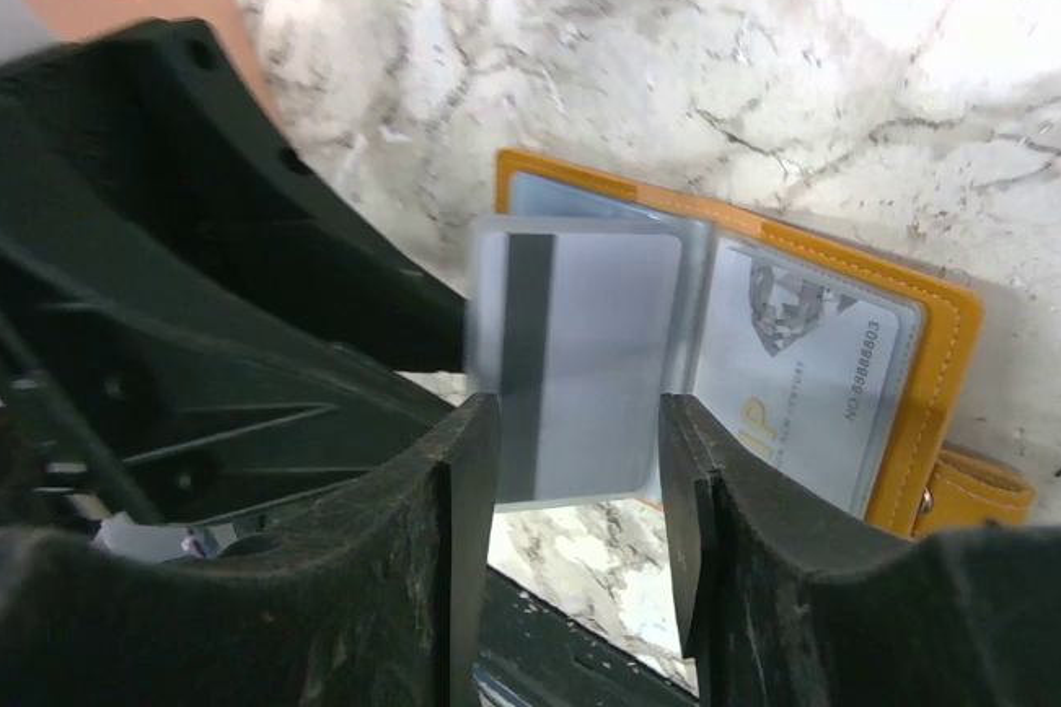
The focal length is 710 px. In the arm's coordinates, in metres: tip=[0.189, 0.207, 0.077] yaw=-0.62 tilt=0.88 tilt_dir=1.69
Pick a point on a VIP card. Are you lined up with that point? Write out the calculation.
VIP card: pixel (805, 370)
Going straight down, the gripper lands at: (721, 343)
Error right in the picture: about 0.026 m
Error up in the picture: about -0.001 m
Picture right, in the arm's axes = (cos(yaw), sin(yaw)) = (cos(-0.62), sin(-0.62)) = (0.814, -0.581)
Picture up, in the arm's axes = (-sin(yaw), cos(yaw)) = (0.581, 0.814)
Move = error right * picture right + error up * picture up = 0.026 * (0.814, -0.581) + (-0.001) * (0.581, 0.814) = (0.021, -0.016) m
New position = tip + move = (0.189, 0.207) + (0.021, -0.016) = (0.210, 0.191) m
Length of the move = sqrt(0.021^2 + (-0.016)^2) = 0.026 m
Lined up (within 0.02 m)? 0.026 >= 0.02, so no
